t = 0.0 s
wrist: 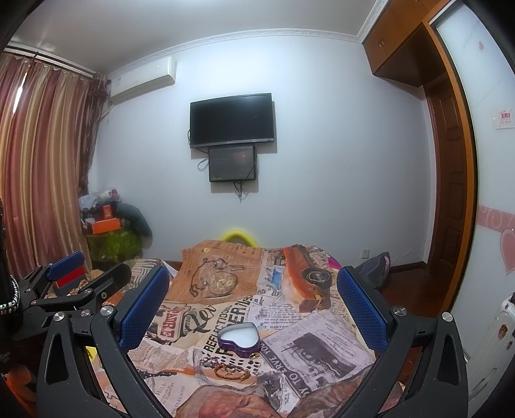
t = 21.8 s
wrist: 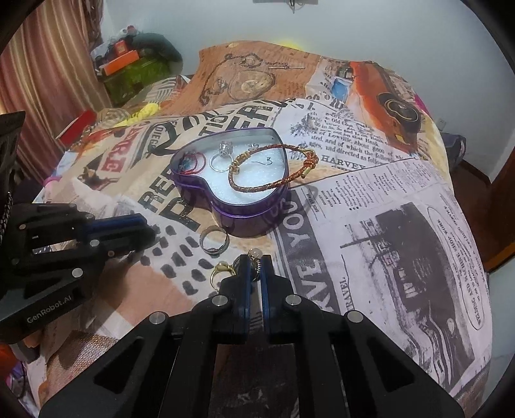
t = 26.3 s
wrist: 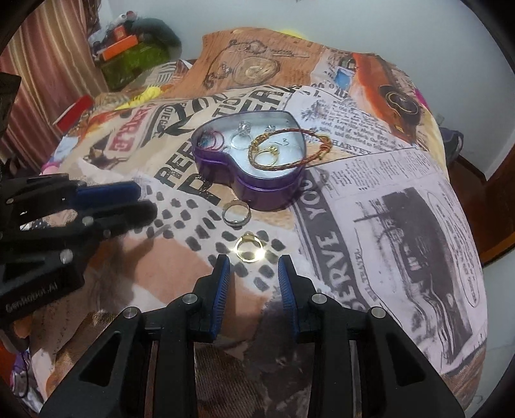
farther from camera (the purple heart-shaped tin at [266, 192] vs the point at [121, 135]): the point at [121, 135]
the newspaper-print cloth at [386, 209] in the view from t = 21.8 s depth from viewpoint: 0.14 m
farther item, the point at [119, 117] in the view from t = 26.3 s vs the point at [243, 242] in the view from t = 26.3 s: the point at [119, 117] in the view from t = 26.3 s
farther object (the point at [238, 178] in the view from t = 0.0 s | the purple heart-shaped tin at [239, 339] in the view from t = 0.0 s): the point at [238, 178] in the view from t = 0.0 s
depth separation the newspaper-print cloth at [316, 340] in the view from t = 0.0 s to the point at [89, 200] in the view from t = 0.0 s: 1.16 m
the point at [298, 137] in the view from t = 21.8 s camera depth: 0.21 m
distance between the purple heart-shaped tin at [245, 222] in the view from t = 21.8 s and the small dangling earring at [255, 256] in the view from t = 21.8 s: 0.02 m
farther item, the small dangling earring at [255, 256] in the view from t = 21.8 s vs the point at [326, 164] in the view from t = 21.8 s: the point at [326, 164] in the view from t = 21.8 s
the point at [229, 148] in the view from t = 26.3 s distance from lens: 0.16 m
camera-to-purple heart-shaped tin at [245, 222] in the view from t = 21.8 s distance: 0.13 m
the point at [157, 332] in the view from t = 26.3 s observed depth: 0.06 m
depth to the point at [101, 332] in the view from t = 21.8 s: 0.08 m
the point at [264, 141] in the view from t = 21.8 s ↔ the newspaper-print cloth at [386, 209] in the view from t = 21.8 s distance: 0.13 m
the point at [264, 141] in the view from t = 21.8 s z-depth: 0.17 m
